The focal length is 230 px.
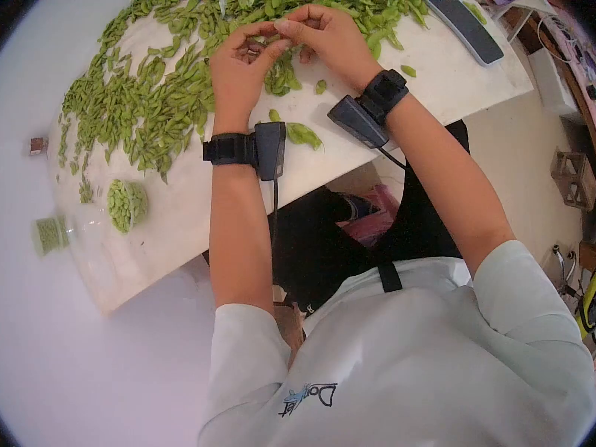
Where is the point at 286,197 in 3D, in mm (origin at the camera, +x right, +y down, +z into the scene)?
(-16, -34, 303)

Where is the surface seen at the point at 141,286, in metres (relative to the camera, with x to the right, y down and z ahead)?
(-0.340, 0.131, 0.399)

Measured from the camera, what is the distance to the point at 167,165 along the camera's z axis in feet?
1.043

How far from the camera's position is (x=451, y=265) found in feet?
1.136

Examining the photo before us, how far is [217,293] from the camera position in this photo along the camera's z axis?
277mm

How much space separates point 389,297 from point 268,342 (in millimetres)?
198

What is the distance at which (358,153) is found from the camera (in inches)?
11.03

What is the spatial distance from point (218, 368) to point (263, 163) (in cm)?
23.6

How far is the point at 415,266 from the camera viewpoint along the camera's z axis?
1.216 feet

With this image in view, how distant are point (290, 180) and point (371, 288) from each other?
22.7cm

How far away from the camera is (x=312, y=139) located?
27.2cm

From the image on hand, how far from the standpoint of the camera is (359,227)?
1.967 feet

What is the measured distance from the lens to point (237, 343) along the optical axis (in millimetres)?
220

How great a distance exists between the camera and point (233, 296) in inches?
10.85

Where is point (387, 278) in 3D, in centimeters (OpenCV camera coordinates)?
(15.4, 9.4, 36.3)
